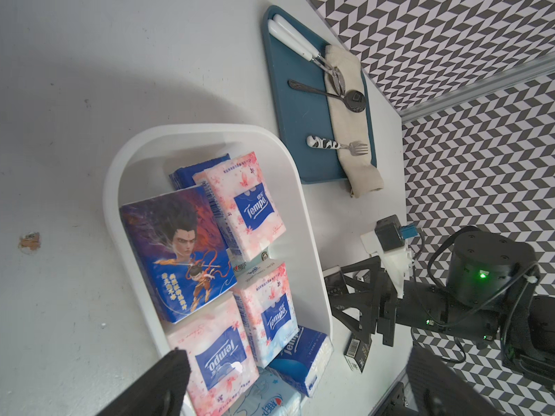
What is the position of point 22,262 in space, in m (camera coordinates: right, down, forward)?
(-0.151, 0.030, 0.139)

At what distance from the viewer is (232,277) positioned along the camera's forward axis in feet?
0.587

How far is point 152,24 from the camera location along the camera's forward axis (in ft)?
0.684

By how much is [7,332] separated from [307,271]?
0.738 feet

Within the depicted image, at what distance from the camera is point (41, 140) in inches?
5.93

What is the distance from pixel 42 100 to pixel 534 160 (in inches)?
35.67

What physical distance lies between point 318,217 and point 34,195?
0.313m

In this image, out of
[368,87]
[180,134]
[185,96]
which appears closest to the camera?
[180,134]

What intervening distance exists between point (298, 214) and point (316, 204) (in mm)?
130

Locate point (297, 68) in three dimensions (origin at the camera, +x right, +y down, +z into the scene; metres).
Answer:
(0.031, -0.191, 0.351)

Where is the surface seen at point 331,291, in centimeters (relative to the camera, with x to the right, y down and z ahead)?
(8.0, 11.6, 33.8)

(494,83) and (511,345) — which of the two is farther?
(494,83)

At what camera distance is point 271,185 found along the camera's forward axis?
248mm

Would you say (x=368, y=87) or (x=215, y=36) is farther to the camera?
(x=368, y=87)

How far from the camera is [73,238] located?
0.513 ft

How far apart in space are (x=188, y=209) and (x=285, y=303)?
0.119 meters

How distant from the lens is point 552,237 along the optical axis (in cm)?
55.1

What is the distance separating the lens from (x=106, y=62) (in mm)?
180

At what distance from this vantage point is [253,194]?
19.8 centimetres

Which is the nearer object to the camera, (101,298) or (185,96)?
(101,298)

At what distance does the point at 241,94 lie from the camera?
279 mm

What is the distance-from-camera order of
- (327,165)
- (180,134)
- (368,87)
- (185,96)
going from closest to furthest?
(180,134), (185,96), (327,165), (368,87)

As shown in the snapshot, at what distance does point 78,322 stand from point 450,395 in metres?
0.205
